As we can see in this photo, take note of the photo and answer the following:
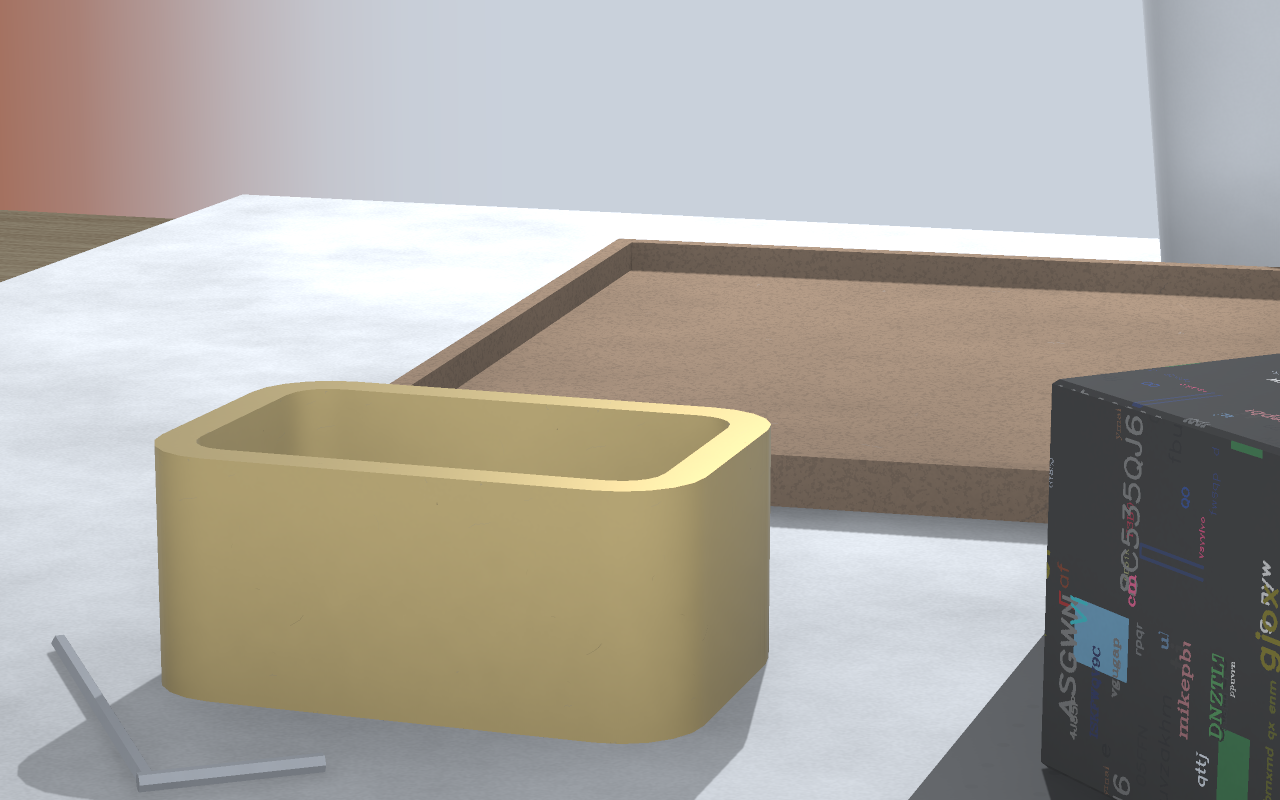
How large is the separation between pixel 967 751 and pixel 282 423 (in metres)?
0.145

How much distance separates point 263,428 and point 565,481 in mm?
78

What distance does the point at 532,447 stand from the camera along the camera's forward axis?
583mm

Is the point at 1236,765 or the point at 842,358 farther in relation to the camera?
the point at 842,358

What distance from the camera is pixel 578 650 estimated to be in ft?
1.721

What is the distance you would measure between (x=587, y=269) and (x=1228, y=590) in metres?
0.437

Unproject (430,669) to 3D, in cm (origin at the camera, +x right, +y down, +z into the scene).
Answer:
(-3.4, 4.4, 53.4)

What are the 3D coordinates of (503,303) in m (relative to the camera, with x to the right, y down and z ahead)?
(-0.038, -0.027, 0.905)

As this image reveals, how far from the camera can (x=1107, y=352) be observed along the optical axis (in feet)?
2.673

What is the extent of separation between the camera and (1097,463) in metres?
0.489

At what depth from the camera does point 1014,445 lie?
71.4 cm

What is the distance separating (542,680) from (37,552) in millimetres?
155

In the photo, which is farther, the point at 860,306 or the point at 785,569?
the point at 860,306

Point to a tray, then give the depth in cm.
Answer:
[466, 558], 52.7 cm

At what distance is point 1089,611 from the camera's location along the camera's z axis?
1.621 feet

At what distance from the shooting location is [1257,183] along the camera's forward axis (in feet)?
2.980

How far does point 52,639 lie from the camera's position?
584 mm

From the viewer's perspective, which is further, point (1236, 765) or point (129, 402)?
point (129, 402)
